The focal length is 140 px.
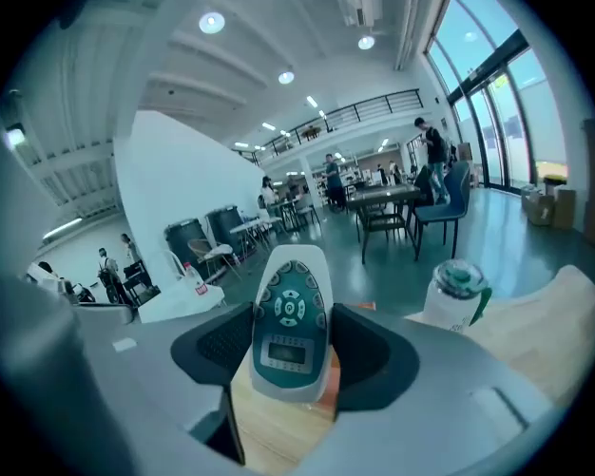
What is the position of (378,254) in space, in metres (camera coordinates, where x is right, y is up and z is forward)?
(0.900, -0.181, 1.476)

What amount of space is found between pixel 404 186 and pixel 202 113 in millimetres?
8219

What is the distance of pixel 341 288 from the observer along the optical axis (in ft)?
3.926

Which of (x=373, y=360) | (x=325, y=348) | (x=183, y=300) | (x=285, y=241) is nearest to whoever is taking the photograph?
(x=373, y=360)

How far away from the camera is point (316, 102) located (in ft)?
18.163

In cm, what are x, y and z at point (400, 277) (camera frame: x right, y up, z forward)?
(86.3, -33.6, 104.3)

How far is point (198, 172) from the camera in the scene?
2.463m

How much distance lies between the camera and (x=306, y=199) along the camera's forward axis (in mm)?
3159

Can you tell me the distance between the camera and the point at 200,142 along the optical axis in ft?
8.447

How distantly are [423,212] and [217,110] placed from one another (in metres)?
8.351

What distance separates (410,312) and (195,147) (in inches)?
165.89

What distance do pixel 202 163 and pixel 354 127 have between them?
4971 millimetres

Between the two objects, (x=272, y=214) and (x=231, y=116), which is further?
(x=231, y=116)

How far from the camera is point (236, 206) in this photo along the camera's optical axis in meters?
2.630

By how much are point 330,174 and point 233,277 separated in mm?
3403

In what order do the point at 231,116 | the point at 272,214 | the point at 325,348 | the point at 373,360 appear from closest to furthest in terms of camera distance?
the point at 373,360 < the point at 325,348 < the point at 272,214 < the point at 231,116

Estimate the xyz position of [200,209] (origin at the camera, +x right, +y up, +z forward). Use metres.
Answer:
(-1.869, 0.545, 2.427)

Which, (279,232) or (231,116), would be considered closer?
(279,232)

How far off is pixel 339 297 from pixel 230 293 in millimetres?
1301

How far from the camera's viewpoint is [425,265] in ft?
3.383

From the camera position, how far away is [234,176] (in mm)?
3460

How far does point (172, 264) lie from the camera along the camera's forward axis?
157.2cm

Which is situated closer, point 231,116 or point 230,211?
point 230,211
